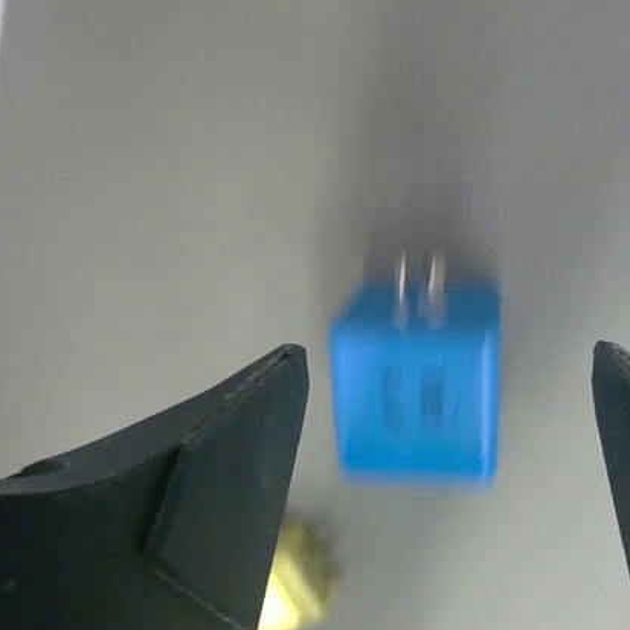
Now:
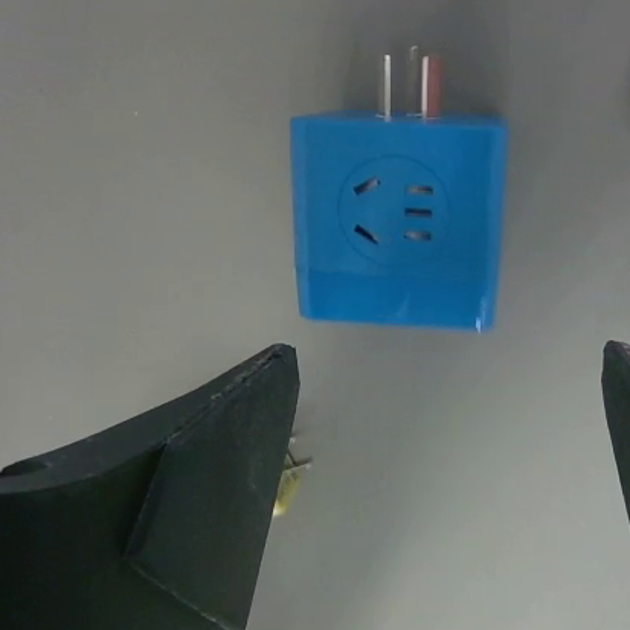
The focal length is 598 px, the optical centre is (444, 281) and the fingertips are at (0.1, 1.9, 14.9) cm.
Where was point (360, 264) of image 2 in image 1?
[387, 437]
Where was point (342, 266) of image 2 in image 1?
[373, 437]
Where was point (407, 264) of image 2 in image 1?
[424, 435]
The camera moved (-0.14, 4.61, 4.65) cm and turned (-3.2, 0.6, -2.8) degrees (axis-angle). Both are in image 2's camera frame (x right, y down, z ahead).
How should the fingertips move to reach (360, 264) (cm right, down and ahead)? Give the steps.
Match in image 1: (387, 437)
Lens distortion: small
Corrected for the turn = (387, 437) rotated by (3.2, -0.6, 2.8) degrees = (375, 399)
Disparity in y = 399 − 264 = 135 px
Pixels from centre = 399 − 281 = 118 px
Depth = (focal length × move down − pixels from centre × move ahead) ÷ disparity = (598 × 4.61 − 118 × 4.65) ÷ 135 = (2756.78 − 548.7) ÷ 135 = 2208.08 ÷ 135 = 16.4 cm
Right of the camera = (x − centre x) × depth ÷ focal length = (360 − 444) × 16.4 ÷ 598 = -2.3 cm
Down from the camera = (y − centre y) × depth ÷ focal length = (264 − 281) × 16.4 ÷ 598 = -0.5 cm
From the fingertips = (right, down, depth) − fingertips = (-2.3, -0.5, 16.4) − (0.1, 1.9, 14.9) = (-2.4, -2.4, 1.5) cm
Would closing now pinch that exact spot? no
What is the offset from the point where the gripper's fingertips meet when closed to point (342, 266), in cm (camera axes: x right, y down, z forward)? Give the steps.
Match in image 1: (373, 437)
Lens distortion: small
Corrected for the turn = (373, 437) rotated by (3.2, -0.6, 2.8) degrees = (361, 398)
Disparity in y = 398 − 266 = 132 px
Pixels from centre = 398 − 281 = 117 px
Depth = (focal length × move down − pixels from centre × move ahead) ÷ disparity = (598 × 4.61 − 117 × 4.65) ÷ 132 = (2756.78 − 544.05) ÷ 132 = 2212.73 ÷ 132 = 16.8 cm
Right of the camera = (x − centre x) × depth ÷ focal length = (342 − 444) × 16.8 ÷ 598 = -2.9 cm
Down from the camera = (y − centre y) × depth ÷ focal length = (266 − 281) × 16.8 ÷ 598 = -0.4 cm
From the fingertips = (right, down, depth) − fingertips = (-2.9, -0.4, 16.8) − (0.1, 1.9, 14.9) = (-3.0, -2.3, 1.9) cm
Would closing now pinch that exact spot? no
